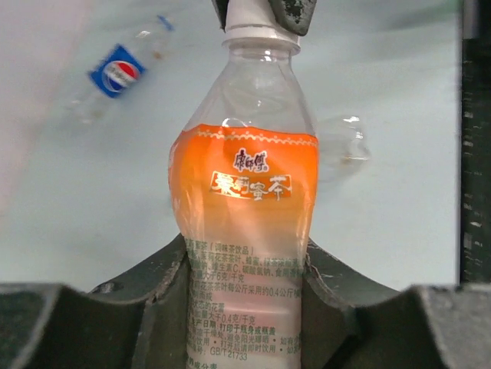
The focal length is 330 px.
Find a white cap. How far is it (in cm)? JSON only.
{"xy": [250, 15], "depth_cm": 11.6}
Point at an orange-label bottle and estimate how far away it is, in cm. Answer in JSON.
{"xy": [243, 169], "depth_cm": 9.3}
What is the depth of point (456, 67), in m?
0.37
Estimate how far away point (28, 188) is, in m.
0.59
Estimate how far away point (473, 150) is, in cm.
32.8
